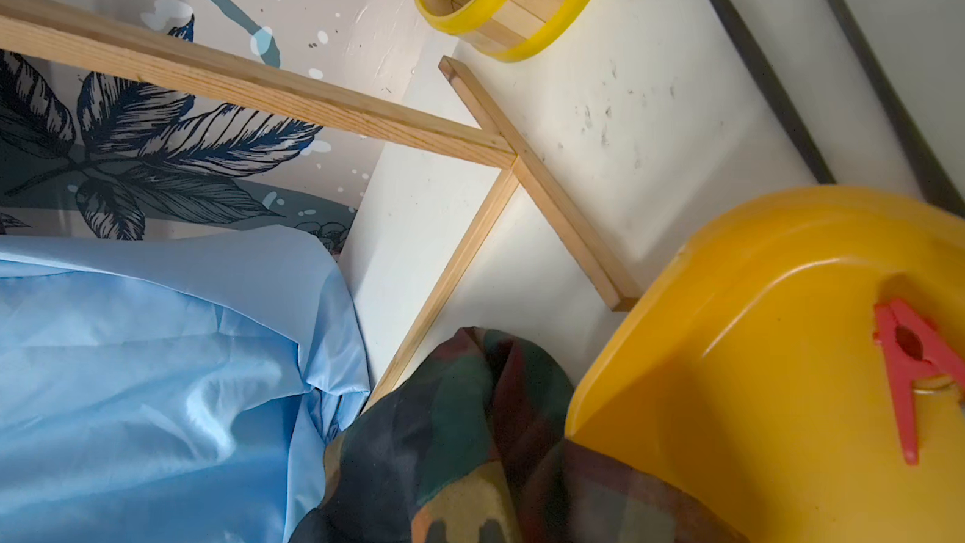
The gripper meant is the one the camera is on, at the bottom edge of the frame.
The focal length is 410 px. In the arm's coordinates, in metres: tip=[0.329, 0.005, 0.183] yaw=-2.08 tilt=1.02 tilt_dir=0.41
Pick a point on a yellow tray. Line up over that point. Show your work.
Yellow tray: at (732, 391)
Spot straight below the gripper: (742, 441)
Error right in the image ≈ -0.003 m
Error up in the image ≈ 0.022 m
Image right, in the arm's axes = (cos(yaw), sin(yaw)) = (cos(-2.08), sin(-2.08)) = (-0.487, -0.873)
Image up, in the arm's axes = (-sin(yaw), cos(yaw)) = (0.873, -0.487)
Move = error right × image right + error up × image up = -0.003 × (-0.487, -0.873) + 0.022 × (0.873, -0.487) = (0.021, -0.008) m
Goal = tip + move = (0.329, 0.005) + (0.021, -0.008) = (0.350, -0.003) m
Length of the move = √(0.021² + (-0.008)²) = 0.022 m
Lined up before moving (within 0.02 m)? 0.022 ≥ 0.02, so no
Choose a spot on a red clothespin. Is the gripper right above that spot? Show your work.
Red clothespin: at (919, 355)
Spot straight below the gripper: (742, 441)
Error right in the image ≈ 0.060 m
Error up in the image ≈ 0.040 m
Image right, in the arm's axes = (cos(yaw), sin(yaw)) = (cos(-2.08), sin(-2.08)) = (-0.487, -0.873)
Image up, in the arm's axes = (-sin(yaw), cos(yaw)) = (0.873, -0.487)
Move = error right × image right + error up × image up = 0.060 × (-0.487, -0.873) + 0.040 × (0.873, -0.487) = (0.006, -0.072) m
Goal = tip + move = (0.329, 0.005) + (0.006, -0.072) = (0.335, -0.067) m
Length of the move = √(0.006² + (-0.072)²) = 0.072 m
Lined up (within 0.02 m)? 0.072 ≥ 0.02, so no
